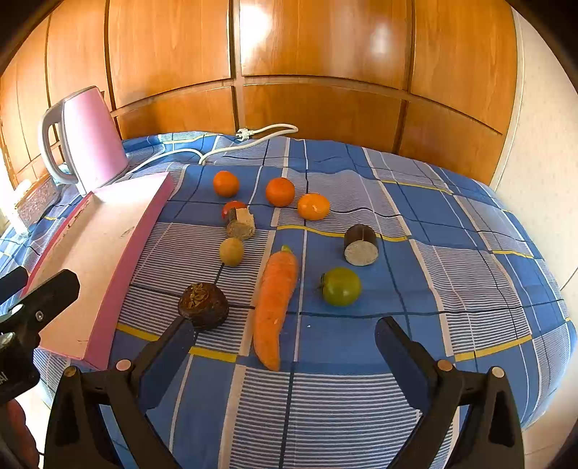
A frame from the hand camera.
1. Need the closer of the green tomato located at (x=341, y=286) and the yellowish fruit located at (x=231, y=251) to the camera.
the green tomato
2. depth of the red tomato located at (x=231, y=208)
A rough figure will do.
24 cm
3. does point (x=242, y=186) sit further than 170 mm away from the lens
yes
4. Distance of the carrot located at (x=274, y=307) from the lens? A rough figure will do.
16 cm
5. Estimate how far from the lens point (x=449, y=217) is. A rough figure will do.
29 cm
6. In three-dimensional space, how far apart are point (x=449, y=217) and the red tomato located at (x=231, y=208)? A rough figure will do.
33 cm
